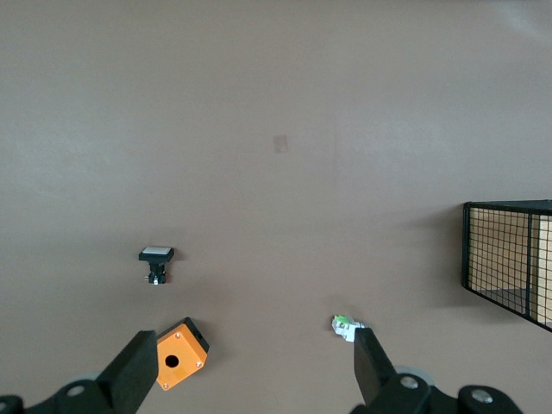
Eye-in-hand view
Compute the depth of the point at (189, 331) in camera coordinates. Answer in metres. 0.559
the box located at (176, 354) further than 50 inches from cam no
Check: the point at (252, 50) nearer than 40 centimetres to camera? no
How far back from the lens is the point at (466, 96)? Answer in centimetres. 58.5
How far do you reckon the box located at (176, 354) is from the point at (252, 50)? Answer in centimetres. 51.6
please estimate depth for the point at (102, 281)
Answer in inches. 23.0
